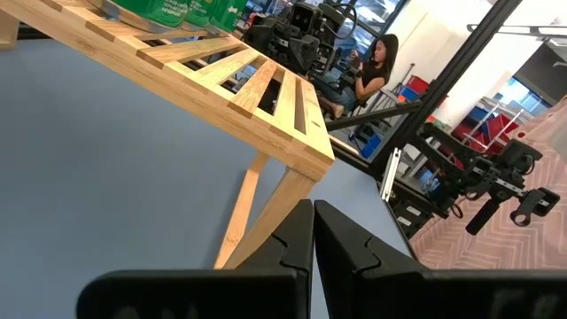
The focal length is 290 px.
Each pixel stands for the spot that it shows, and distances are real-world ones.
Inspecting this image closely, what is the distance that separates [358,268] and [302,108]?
213 mm

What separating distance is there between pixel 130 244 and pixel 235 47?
231mm

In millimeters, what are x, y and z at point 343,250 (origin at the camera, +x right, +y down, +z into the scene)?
(13, 21, 68)

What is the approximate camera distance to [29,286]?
0.190 metres

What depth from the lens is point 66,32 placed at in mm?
159

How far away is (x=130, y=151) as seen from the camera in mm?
361

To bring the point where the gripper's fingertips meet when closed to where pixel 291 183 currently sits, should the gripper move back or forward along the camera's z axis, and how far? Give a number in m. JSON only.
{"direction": "forward", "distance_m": 0.085}

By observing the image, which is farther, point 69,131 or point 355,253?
point 69,131

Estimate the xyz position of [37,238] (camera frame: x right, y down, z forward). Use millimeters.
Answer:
(-190, 58, 216)

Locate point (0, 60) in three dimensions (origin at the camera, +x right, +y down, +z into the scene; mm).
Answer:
(-371, -132, 369)

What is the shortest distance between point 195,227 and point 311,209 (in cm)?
25.2

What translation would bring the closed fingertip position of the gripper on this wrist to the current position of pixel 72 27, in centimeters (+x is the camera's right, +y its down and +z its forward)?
(-12.9, -9.4, 4.7)

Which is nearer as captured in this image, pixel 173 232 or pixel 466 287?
pixel 466 287

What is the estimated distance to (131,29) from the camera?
18.2 cm

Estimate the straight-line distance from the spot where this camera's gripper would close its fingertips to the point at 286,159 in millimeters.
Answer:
82

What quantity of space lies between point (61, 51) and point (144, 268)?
17.34 inches

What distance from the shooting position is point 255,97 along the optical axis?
20.0 centimetres

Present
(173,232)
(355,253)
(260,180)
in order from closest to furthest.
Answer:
(355,253) → (173,232) → (260,180)

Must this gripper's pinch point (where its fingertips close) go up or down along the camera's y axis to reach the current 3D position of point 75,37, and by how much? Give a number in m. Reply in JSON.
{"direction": "up", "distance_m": 0.089}

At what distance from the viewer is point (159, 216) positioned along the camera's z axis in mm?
299

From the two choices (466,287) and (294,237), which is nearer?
(466,287)

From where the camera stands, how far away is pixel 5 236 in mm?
207

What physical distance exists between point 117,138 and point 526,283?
0.417m

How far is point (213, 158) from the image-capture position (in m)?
0.461

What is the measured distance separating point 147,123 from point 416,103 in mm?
673

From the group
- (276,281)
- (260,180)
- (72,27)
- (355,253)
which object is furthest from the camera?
(260,180)

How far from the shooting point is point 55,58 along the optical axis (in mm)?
445
